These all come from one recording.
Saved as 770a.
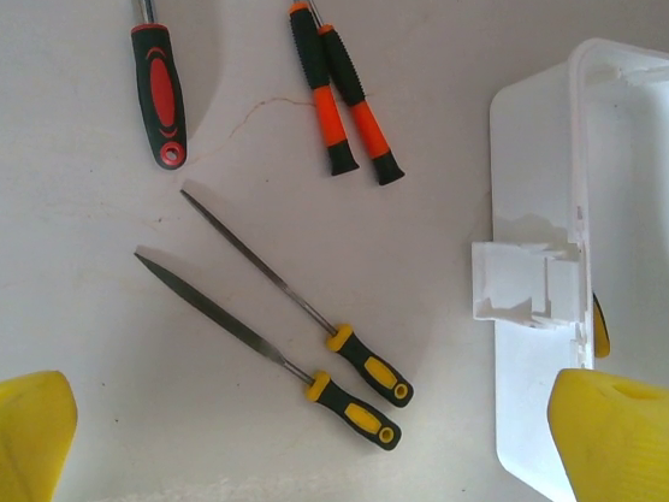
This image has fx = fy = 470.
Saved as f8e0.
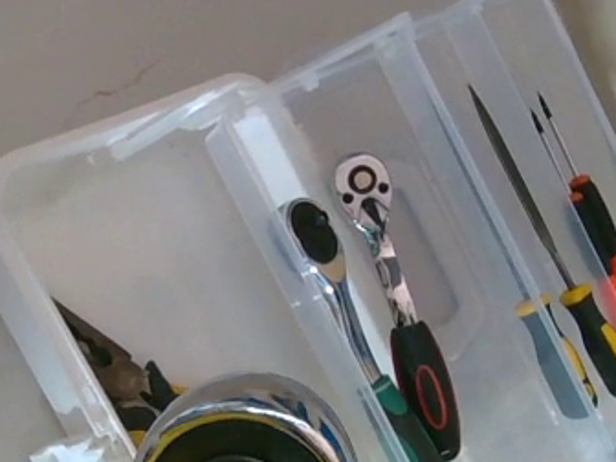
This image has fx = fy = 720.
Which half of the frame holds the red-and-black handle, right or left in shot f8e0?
Right
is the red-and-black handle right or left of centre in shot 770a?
Left
